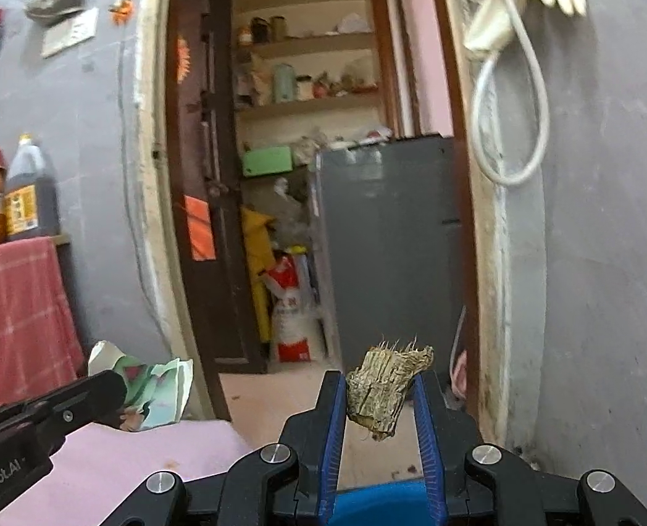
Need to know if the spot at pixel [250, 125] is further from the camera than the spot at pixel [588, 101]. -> yes
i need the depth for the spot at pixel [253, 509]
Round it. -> The distance from the camera to the spot at pixel [253, 509] is 0.06m.
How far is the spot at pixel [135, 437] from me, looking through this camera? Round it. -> The spot at pixel [135, 437] lies at roughly 0.33m from the camera.
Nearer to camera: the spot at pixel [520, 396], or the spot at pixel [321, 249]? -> Comparing the spot at pixel [520, 396] and the spot at pixel [321, 249], the smaller distance from the camera belongs to the spot at pixel [520, 396].
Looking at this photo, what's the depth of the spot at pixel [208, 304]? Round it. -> By my estimate, the spot at pixel [208, 304] is 1.59m from the camera.
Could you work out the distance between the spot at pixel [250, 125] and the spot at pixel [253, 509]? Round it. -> A straight line from the spot at pixel [250, 125] to the spot at pixel [253, 509] would be 2.10m long.
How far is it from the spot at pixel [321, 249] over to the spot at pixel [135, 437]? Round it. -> A straight line from the spot at pixel [321, 249] to the spot at pixel [135, 437] would be 0.97m long.
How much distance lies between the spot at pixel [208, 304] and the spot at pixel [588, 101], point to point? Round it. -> The actual distance between the spot at pixel [208, 304] and the spot at pixel [588, 101] is close to 1.52m.
